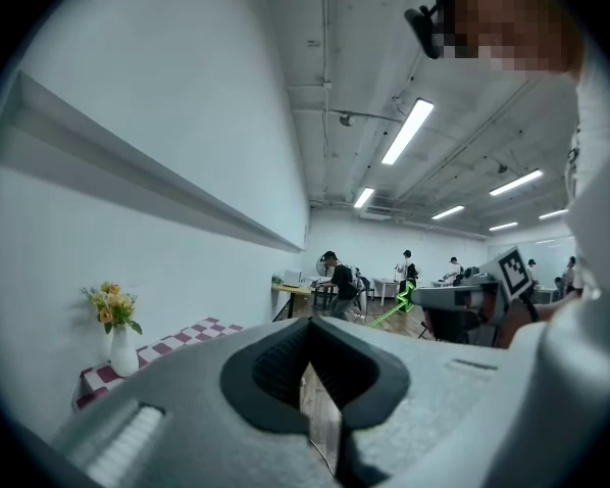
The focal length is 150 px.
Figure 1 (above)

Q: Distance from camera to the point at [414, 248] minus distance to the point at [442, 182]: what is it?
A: about 5.1 feet
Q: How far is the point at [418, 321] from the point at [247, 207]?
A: about 13.7 feet
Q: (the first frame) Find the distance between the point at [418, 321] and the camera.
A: about 9.5 feet
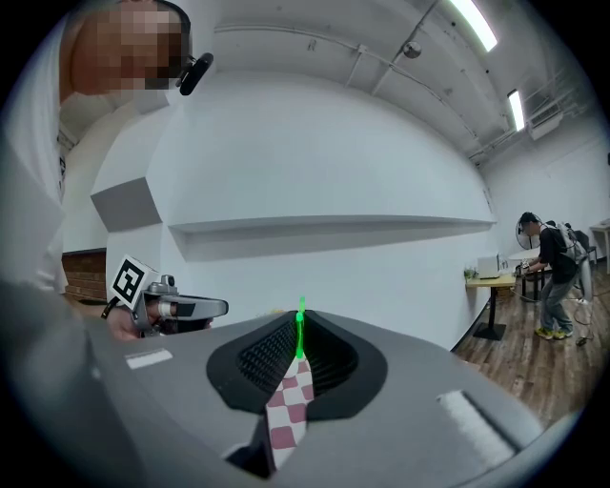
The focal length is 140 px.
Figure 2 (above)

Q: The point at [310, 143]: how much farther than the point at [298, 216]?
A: about 0.4 feet
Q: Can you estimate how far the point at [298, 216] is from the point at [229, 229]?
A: about 1.2 feet
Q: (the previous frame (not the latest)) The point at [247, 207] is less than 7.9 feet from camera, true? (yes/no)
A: yes
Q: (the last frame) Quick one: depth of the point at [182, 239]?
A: about 2.0 feet
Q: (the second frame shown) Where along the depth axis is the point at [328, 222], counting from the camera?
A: about 2.6 feet
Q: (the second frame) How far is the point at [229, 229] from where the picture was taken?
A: about 2.3 feet
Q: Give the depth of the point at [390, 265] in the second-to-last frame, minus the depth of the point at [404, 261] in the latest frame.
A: 12.4 feet
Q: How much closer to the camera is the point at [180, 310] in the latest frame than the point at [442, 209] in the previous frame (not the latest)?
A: 13.1 feet
